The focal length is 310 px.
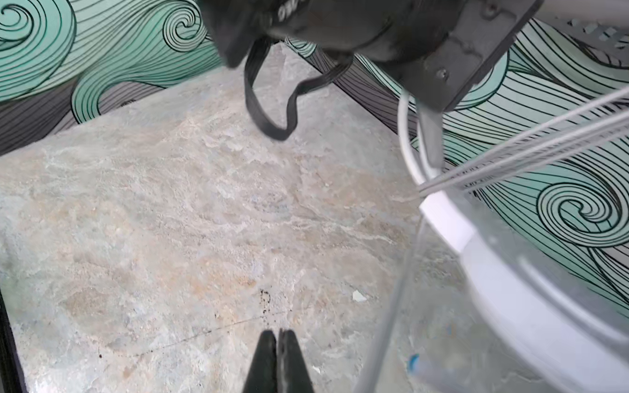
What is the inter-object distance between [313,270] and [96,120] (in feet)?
1.649

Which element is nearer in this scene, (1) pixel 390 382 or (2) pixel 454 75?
(2) pixel 454 75

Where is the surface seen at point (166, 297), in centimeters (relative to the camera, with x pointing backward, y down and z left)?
(-43.7, 13.4, 21.2)

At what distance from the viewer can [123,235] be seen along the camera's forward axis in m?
0.468

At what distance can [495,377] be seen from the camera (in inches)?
18.78

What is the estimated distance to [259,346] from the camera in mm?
89

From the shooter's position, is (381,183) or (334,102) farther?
(334,102)

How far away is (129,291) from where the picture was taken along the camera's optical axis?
16.97 inches

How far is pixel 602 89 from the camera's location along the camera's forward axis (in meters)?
0.458

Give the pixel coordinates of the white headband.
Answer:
[493,260]

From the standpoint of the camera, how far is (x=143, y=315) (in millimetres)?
420

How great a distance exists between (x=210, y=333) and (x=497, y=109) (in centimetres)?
56.1

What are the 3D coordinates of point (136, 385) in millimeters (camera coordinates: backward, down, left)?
(-381, 217, 220)

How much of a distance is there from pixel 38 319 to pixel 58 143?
0.989 ft

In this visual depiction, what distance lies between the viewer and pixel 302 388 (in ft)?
0.238

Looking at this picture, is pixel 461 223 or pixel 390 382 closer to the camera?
pixel 461 223

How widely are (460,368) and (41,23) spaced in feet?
2.678

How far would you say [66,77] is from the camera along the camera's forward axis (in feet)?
1.761
